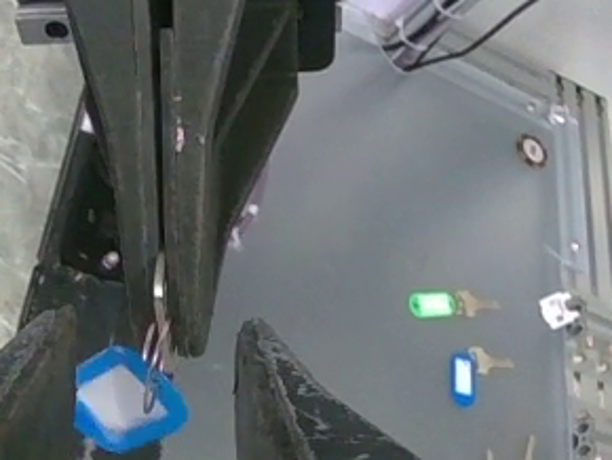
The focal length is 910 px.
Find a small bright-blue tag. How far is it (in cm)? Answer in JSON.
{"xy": [117, 425], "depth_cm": 18.6}
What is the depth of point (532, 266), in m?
0.895
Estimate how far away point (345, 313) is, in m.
0.767
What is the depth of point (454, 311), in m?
0.824
